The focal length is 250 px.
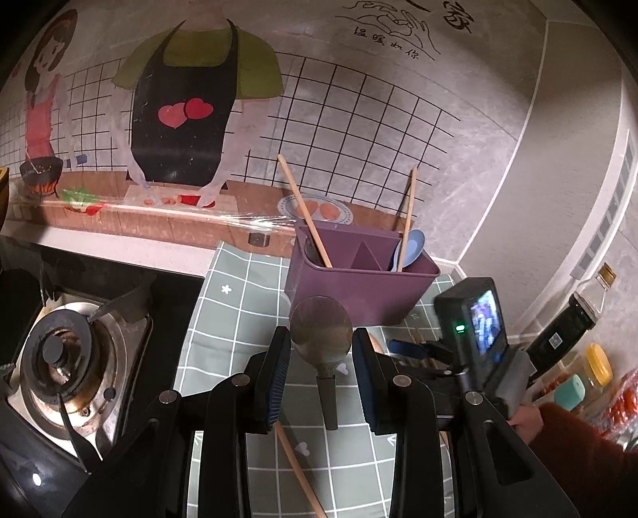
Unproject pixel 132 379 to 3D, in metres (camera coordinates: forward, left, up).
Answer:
(0.175, 0.189, -0.111)

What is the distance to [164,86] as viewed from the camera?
0.212 metres

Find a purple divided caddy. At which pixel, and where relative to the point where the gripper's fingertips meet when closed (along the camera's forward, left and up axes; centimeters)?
(359, 287), offset (14.1, -4.4, 1.4)

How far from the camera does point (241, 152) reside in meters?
0.297

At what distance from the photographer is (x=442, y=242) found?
1.396 ft

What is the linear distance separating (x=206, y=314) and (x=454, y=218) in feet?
1.403

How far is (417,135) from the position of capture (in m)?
0.298

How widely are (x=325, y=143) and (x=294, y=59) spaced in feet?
0.421

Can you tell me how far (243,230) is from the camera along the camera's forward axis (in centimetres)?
36.2

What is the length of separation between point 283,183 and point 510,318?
420 millimetres

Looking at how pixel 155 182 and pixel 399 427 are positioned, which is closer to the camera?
pixel 399 427

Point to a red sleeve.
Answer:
(578,446)

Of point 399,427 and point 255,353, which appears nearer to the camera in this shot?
point 399,427

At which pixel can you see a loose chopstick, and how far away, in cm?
(295, 466), 16.8 cm

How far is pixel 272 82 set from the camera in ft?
0.787

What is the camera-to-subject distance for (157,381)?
19.0cm

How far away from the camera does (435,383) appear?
174mm

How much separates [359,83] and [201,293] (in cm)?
34.1

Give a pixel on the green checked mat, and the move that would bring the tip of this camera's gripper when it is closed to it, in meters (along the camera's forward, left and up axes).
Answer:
(239, 318), offset (0.158, 0.099, -0.026)

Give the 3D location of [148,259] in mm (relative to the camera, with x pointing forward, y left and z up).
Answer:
(314, 267, 15)

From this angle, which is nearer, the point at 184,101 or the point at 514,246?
the point at 184,101

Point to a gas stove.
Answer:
(67,350)

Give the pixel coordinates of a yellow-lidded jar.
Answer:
[597, 362]
